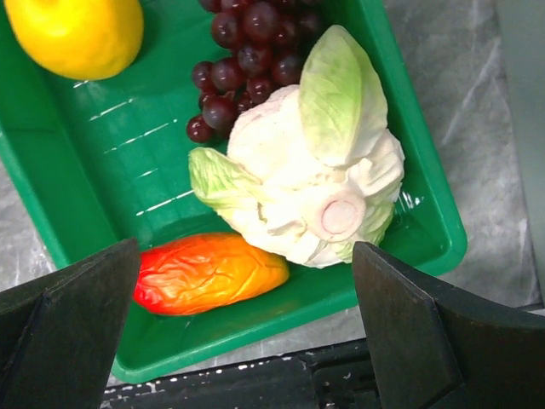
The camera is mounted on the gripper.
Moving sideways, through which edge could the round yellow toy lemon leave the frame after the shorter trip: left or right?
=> Left
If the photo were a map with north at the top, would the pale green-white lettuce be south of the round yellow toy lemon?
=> Yes
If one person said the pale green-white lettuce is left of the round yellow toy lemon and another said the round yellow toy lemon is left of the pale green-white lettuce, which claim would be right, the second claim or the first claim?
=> The second claim
